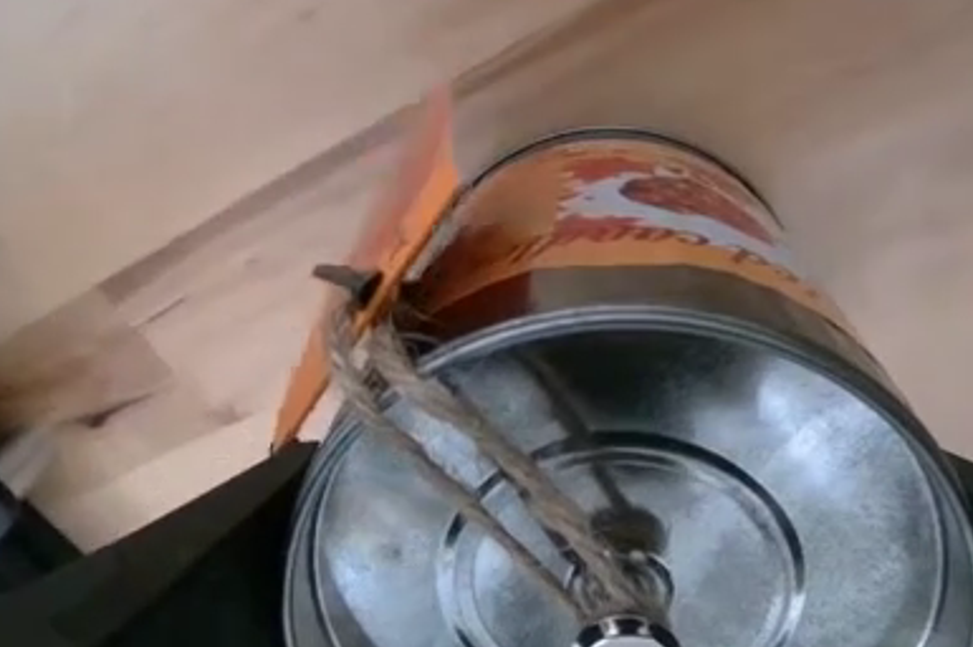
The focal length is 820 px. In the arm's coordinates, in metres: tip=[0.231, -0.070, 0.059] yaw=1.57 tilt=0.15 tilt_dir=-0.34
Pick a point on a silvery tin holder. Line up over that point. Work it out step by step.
Silvery tin holder: pixel (643, 564)
Where the gripper would land: (615, 486)
Error right in the picture ≈ 0.002 m
Error up in the picture ≈ 0.007 m, after correcting for the viewing angle (in raw pixels, the point is below the landing spot)
Picture right, in the arm's axes = (cos(yaw), sin(yaw)) = (cos(1.57), sin(1.57)) = (0.001, 1.000)
Picture up, in the arm's axes = (-sin(yaw), cos(yaw)) = (-1.000, 0.001)
Move = error right × picture right + error up × picture up = 0.002 × (0.001, 1.000) + 0.007 × (-1.000, 0.001) = (-0.007, 0.002) m
Target = tip + move = (0.231, -0.070) + (-0.007, 0.002) = (0.224, -0.068) m
Length of the move = √((-0.007)² + 0.002²) = 0.007 m
Already lined up (within 0.02 m)? 0.007 < 0.02, so yes
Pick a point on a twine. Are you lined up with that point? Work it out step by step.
Twine: pixel (486, 451)
Where the gripper would land: (615, 486)
Error right in the picture ≈ -0.014 m
Error up in the picture ≈ 0.021 m
Picture right, in the arm's axes = (cos(yaw), sin(yaw)) = (cos(1.57), sin(1.57)) = (0.001, 1.000)
Picture up, in the arm's axes = (-sin(yaw), cos(yaw)) = (-1.000, 0.001)
Move = error right × picture right + error up × picture up = -0.014 × (0.001, 1.000) + 0.021 × (-1.000, 0.001) = (-0.021, -0.014) m
Target = tip + move = (0.231, -0.070) + (-0.021, -0.014) = (0.210, -0.084) m
Length of the move = √((-0.021)² + (-0.014)²) = 0.025 m
Lined up (within 0.02 m)? 0.025 ≥ 0.02, so no
